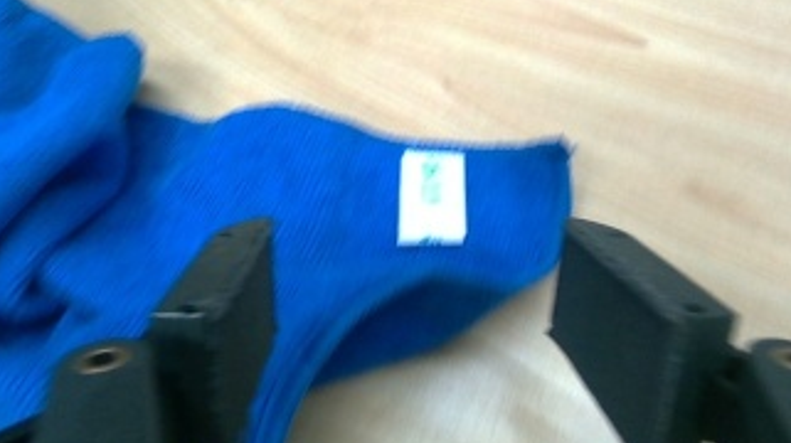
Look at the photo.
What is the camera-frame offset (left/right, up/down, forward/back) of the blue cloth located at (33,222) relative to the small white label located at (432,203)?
left by 12.6 cm / down by 0.6 cm / back by 0.8 cm
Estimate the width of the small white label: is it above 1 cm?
yes
